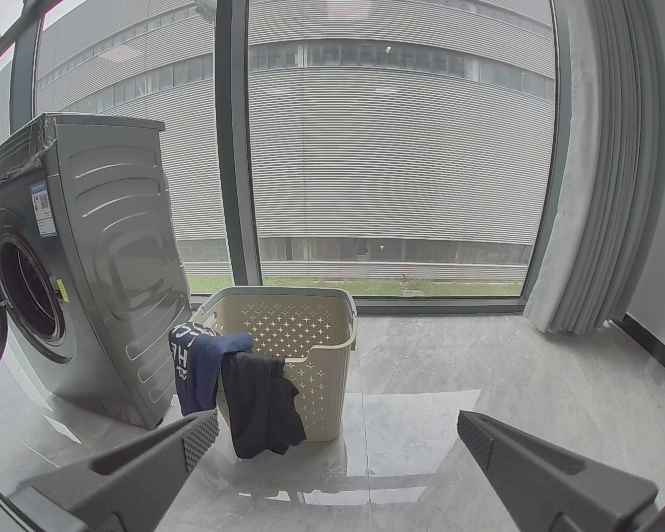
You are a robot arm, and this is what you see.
Need depth of the basket at 291,336 from the camera. In inches, please.
29.4 in
Ranking pixel 299,376 and pixel 496,219 by distance from the camera, which comes out farther?
pixel 496,219
Identify the one closer to the camera: pixel 380,183 or pixel 485,494.
pixel 485,494
Distance from the basket at 291,336 to pixel 380,183 (inches)?
29.0 in
